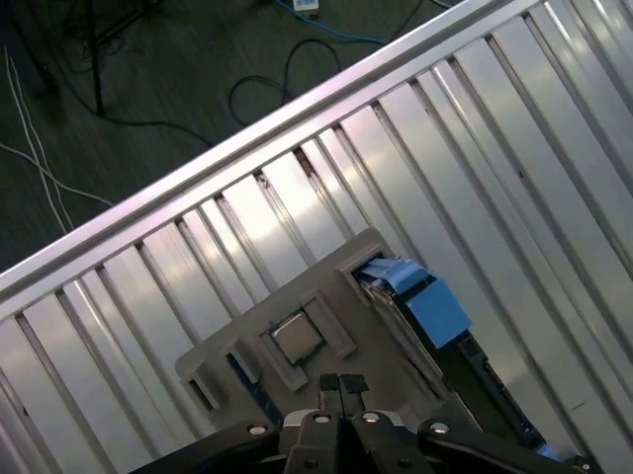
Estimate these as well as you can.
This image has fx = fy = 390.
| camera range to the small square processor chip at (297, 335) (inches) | 12.6 |
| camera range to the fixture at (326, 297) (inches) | 13.0 |
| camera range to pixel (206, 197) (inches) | 13.5 |
